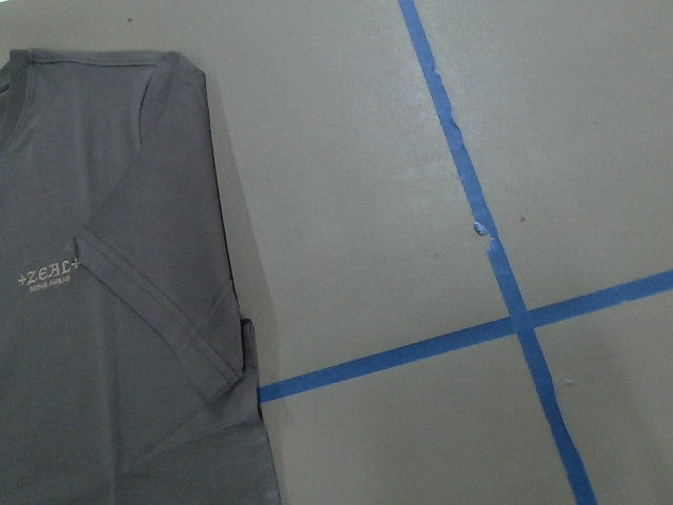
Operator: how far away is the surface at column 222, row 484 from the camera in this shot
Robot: Around 0.291 meters.
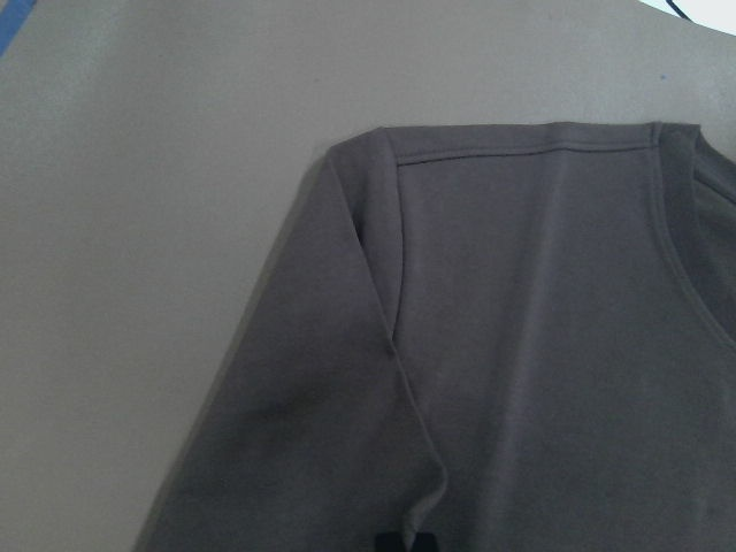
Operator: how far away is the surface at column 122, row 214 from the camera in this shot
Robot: Around 0.202 meters.
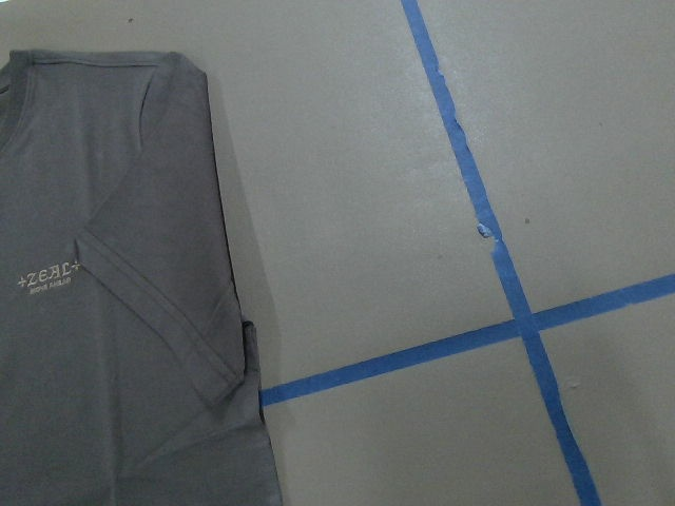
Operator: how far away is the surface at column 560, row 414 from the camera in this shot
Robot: Around 0.261 meters.
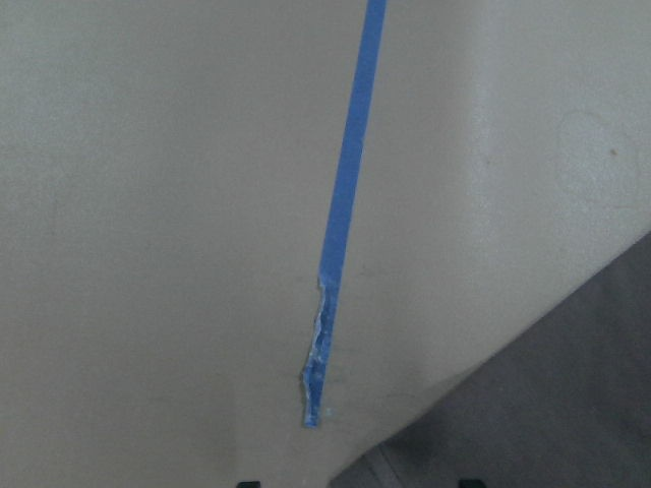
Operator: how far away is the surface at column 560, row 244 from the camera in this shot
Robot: Around 0.207 meters.
